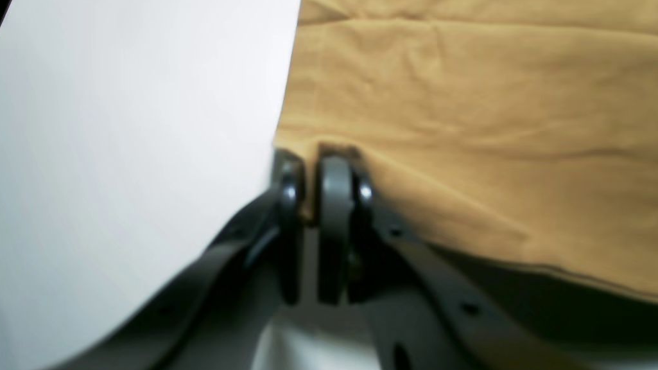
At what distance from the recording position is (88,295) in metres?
0.195

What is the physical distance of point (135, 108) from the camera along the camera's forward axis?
0.228m

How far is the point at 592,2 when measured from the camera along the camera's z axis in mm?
227

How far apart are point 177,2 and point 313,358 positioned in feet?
0.819

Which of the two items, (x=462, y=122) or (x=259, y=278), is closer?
(x=259, y=278)

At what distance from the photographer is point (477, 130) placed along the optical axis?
209mm

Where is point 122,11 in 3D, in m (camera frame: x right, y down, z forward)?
(-0.147, -0.123, 0.249)

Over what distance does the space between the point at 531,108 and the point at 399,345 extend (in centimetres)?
18.7

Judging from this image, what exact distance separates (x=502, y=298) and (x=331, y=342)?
9.0 centimetres

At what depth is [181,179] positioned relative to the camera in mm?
212

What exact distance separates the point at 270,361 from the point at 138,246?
0.336ft

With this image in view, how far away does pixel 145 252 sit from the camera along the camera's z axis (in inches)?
7.89

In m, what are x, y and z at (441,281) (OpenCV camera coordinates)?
(0.023, 0.019, 0.070)

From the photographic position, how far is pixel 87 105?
0.231m

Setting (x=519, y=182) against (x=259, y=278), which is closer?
(x=259, y=278)

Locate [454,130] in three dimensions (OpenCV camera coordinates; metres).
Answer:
(0.074, -0.032, 0.210)

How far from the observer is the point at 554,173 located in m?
0.199

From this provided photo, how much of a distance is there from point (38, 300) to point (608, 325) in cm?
31.2

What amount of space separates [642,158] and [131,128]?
0.999ft

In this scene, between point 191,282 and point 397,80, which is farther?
point 397,80

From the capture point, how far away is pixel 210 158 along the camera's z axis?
214mm
